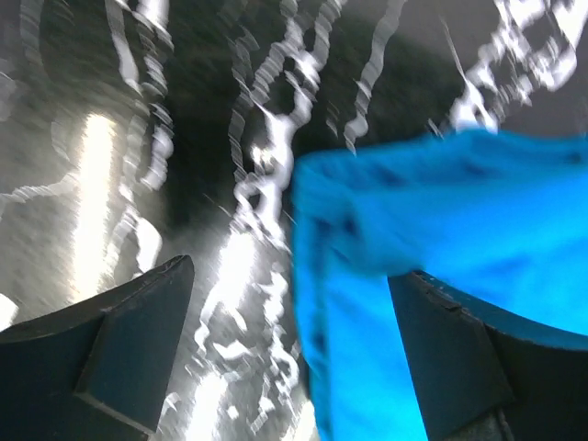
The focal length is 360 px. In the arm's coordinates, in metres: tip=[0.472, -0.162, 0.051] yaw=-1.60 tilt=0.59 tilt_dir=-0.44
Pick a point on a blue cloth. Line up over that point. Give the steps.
Blue cloth: at (479, 209)
Where the gripper would land: (273, 239)
Offset right in the image ≈ 0.094 m
Offset up in the image ≈ 0.020 m
Image right, in the arm's axes = (cos(yaw), sin(yaw)) = (cos(-1.60), sin(-1.60)) = (-0.029, -1.000)
Image up, in the arm's axes = (-sin(yaw), cos(yaw)) = (1.000, -0.029)
Move = offset right × image right + offset up × image up = 0.094 × (-0.029, -1.000) + 0.020 × (1.000, -0.029) = (0.017, -0.095) m
Target = tip + move = (0.472, -0.162) + (0.017, -0.095) = (0.489, -0.257) m
Distance to move = √(0.017² + (-0.095)²) = 0.097 m
Lined up before moving (within 0.02 m)? 0.097 ≥ 0.02, so no
